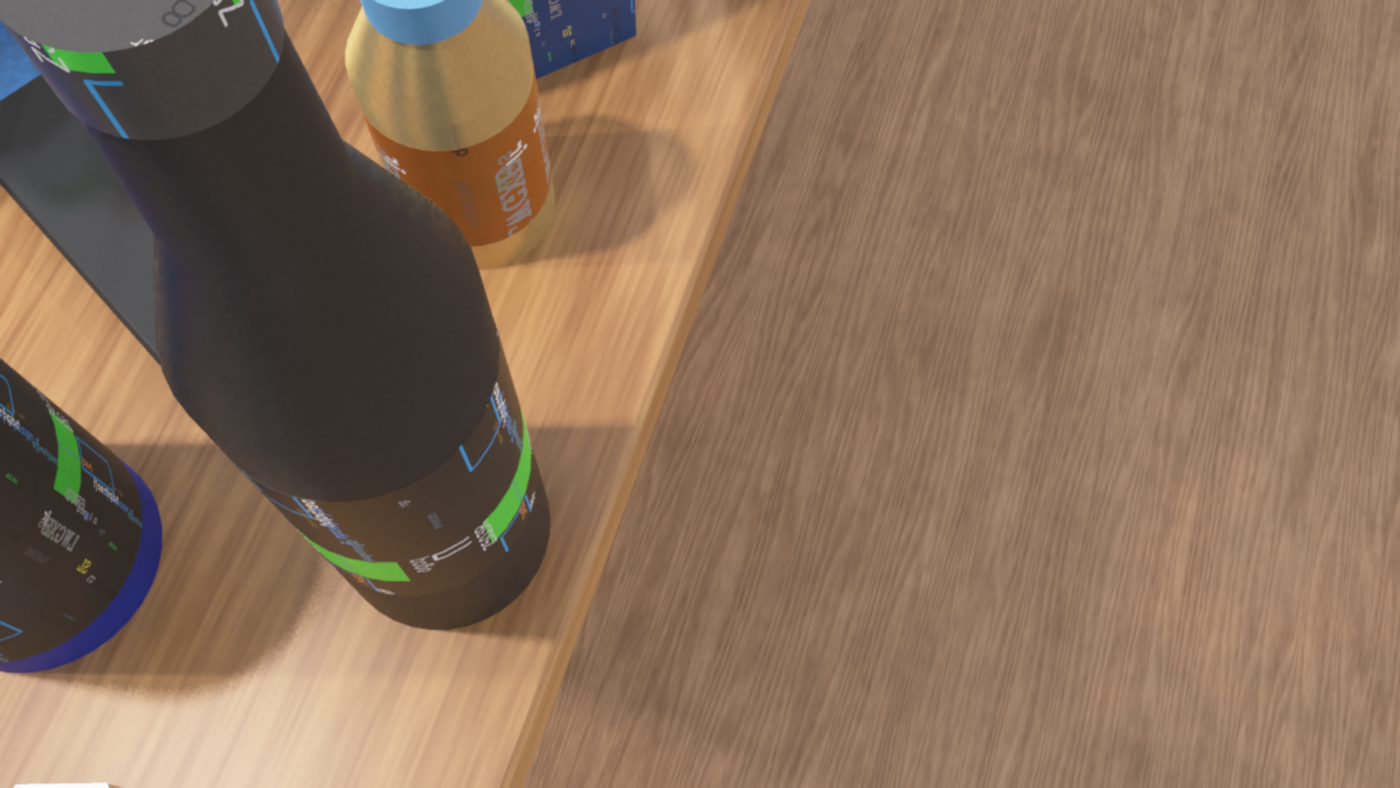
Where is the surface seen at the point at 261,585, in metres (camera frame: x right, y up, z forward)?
(-0.123, -0.054, 0.351)

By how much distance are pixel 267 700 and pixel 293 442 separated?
0.495 feet

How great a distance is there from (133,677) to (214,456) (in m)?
0.065

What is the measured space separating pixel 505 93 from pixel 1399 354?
3.874ft

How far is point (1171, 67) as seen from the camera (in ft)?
4.497

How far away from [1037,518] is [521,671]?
0.900m

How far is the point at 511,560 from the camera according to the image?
12.72 inches

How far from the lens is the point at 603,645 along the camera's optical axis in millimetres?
1111

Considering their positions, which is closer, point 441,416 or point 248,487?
point 441,416

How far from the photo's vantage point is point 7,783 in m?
0.329

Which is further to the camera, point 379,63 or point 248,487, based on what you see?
point 248,487

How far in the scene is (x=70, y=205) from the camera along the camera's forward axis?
387mm

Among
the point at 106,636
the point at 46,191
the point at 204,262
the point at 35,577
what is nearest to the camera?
the point at 204,262

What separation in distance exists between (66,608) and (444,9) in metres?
0.178

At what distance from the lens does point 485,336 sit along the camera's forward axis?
0.236 m

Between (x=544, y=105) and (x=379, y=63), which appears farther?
(x=544, y=105)

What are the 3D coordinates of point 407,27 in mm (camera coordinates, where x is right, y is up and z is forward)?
(-70, 88, 299)

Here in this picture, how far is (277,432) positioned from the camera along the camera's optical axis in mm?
214

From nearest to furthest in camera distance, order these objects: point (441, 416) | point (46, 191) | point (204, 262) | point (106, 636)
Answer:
point (204, 262)
point (441, 416)
point (106, 636)
point (46, 191)

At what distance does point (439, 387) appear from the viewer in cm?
22.3

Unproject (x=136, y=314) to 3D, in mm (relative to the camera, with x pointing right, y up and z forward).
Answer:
(-169, 24, 373)

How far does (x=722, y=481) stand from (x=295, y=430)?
96.7 centimetres

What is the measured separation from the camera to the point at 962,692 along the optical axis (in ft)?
3.611
